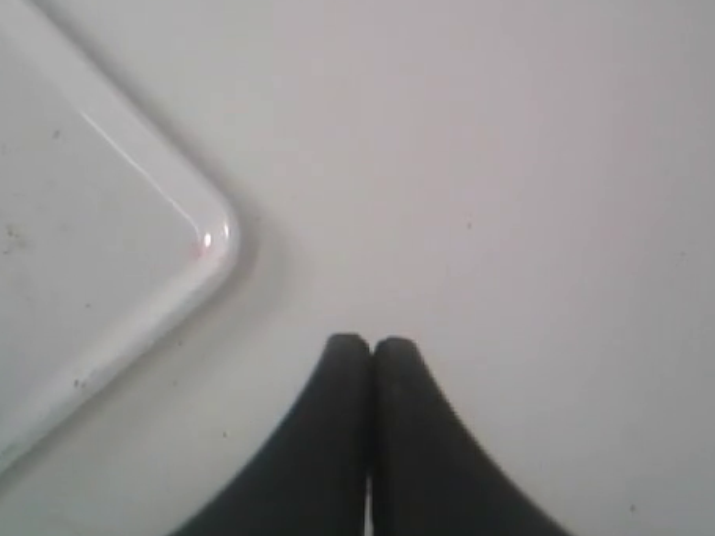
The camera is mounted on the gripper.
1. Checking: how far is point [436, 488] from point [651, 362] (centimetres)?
Close to 31.7 cm.
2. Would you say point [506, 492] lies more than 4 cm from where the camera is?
Yes
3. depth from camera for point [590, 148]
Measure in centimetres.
Looks like 40.9 cm.
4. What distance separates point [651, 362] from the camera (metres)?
Close to 0.368 m.
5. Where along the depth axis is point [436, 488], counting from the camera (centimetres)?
That's 7.9 cm.
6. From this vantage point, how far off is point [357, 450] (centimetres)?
Around 9.0 cm.
